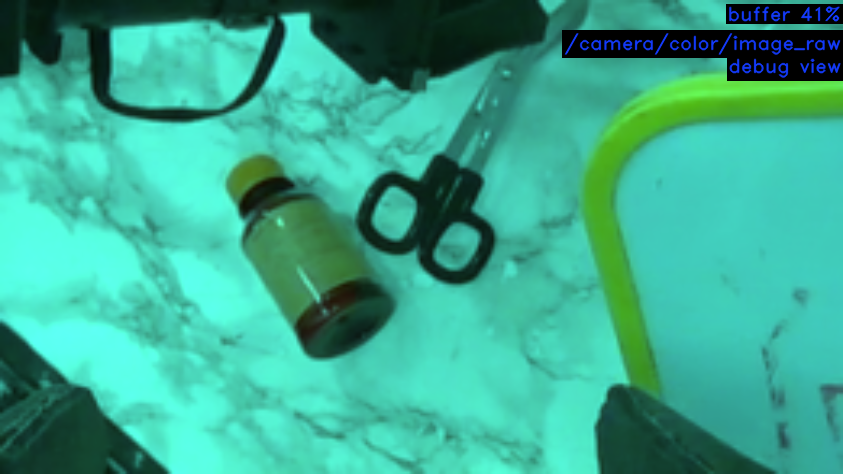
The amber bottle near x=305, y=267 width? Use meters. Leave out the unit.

0.044

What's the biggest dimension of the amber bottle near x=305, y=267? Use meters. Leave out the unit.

0.104

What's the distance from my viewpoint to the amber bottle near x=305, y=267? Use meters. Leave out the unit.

0.432

